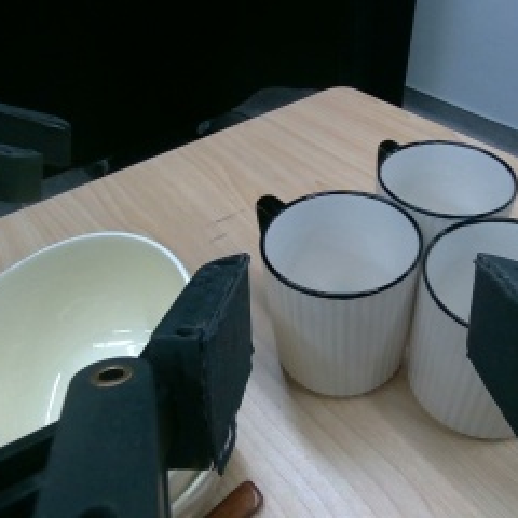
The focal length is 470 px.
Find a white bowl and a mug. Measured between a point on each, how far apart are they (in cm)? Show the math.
White bowl: at (67, 311), depth ≈ 23.6 cm
Mug: at (342, 240), depth ≈ 29.3 cm
Offset in the image plane ≈ 14.6 cm
Depth offset = 29.3 - 23.6 = 5.7 cm
Total distance = √(offset in the image plane² + depth offset²) = √(14.6² + 5.7²) = 15.7 cm
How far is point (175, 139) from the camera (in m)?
1.544
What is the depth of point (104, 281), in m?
0.235
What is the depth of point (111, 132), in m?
1.343
